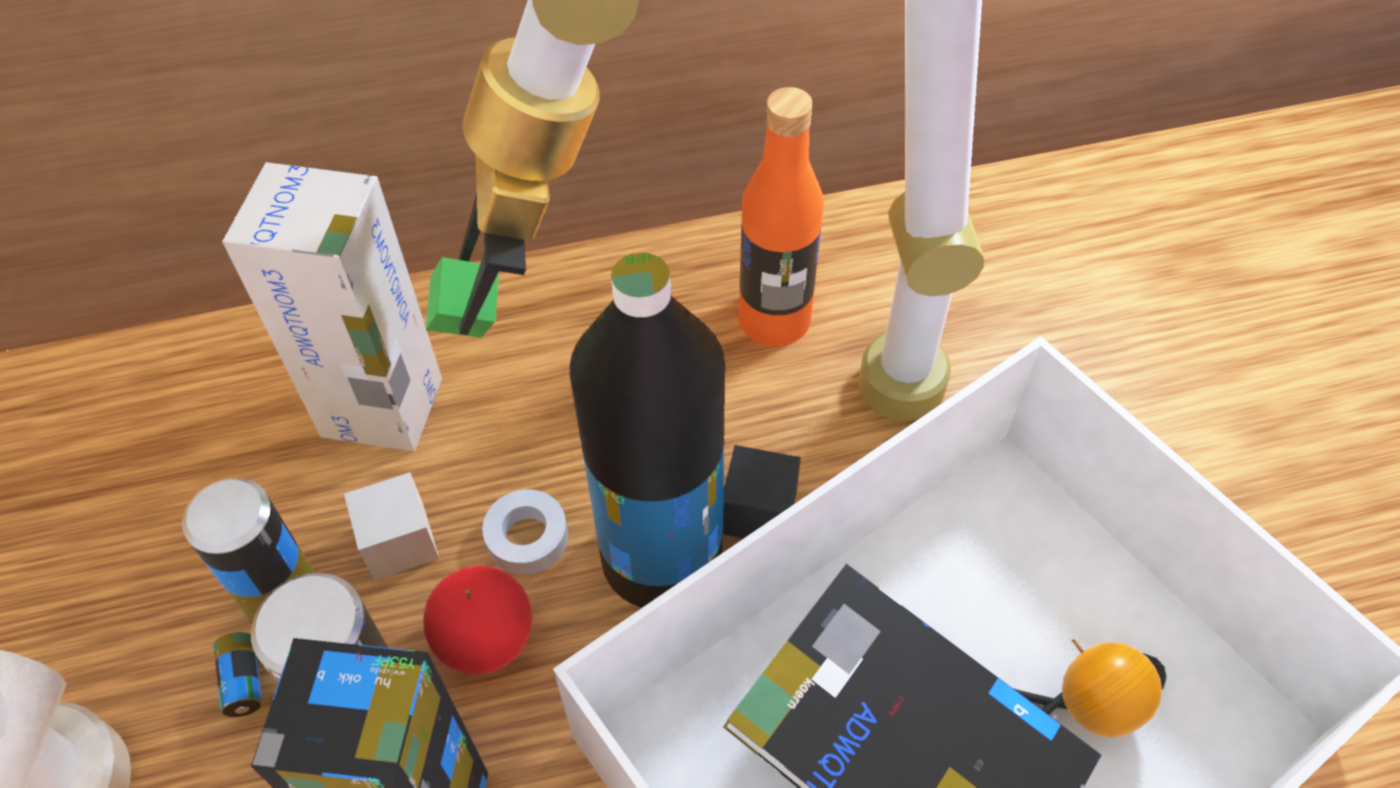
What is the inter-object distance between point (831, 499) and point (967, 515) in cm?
15.6

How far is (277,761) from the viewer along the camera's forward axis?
0.573m

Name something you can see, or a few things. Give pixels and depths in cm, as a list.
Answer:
- cube (455, 298): 76.4 cm

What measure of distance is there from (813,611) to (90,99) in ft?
2.155

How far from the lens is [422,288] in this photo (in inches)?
39.54

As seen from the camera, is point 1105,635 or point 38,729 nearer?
point 38,729

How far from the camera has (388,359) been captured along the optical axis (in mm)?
830

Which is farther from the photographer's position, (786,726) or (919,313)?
(919,313)

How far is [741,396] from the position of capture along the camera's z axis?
0.938 metres

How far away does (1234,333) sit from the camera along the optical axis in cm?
97.0

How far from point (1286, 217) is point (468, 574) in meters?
0.768

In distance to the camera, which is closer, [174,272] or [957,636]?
[957,636]

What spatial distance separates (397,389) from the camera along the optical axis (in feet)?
2.806

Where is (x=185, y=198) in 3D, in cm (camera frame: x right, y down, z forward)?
(-42.9, -16.3, 98.8)

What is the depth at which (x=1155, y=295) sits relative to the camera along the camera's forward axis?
3.259 feet

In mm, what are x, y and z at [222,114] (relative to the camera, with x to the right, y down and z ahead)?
(-375, -219, 931)

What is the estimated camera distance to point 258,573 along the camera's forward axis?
2.457 ft

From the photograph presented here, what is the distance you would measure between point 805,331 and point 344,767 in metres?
0.529
